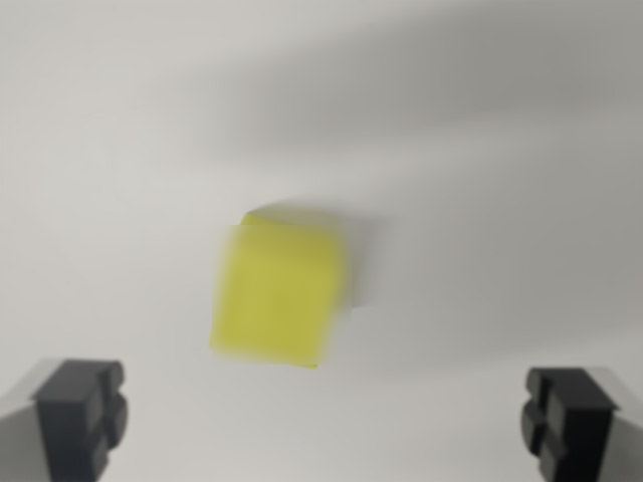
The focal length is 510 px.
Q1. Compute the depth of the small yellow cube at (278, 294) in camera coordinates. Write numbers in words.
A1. Two hundred thirty-six millimetres

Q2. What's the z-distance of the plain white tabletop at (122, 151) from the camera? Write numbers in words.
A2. Two hundred seventy-two millimetres

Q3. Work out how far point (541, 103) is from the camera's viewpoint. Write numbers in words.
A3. Two hundred sixty-nine millimetres

